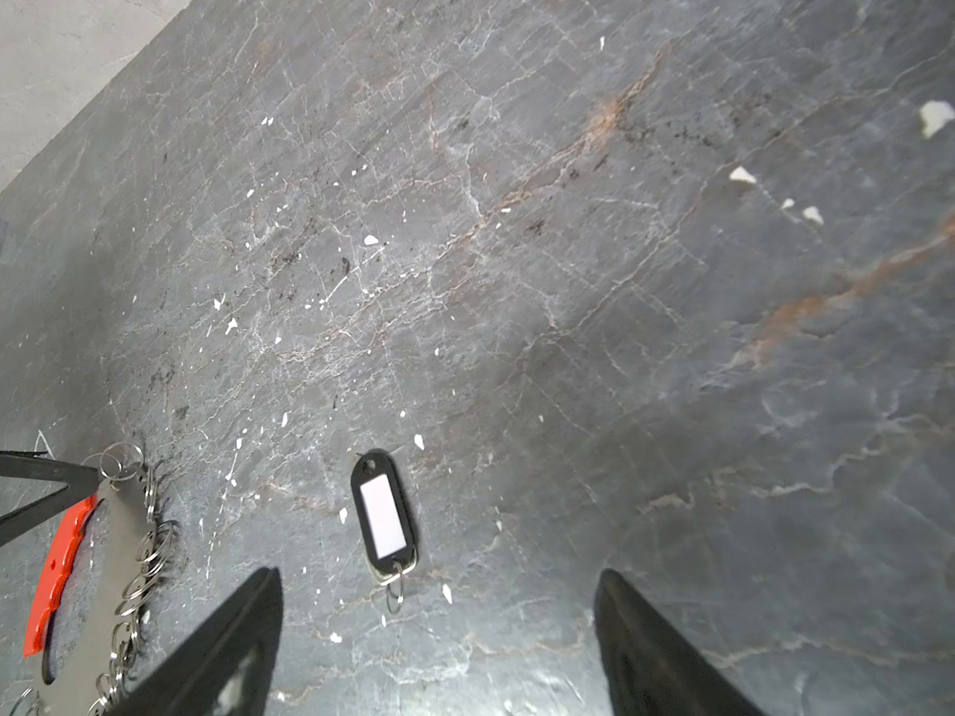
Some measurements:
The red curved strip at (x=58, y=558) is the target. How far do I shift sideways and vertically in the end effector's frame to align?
Left: 27.5 centimeters and down: 15.9 centimeters.
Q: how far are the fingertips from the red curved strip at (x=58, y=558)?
34.4 centimeters.
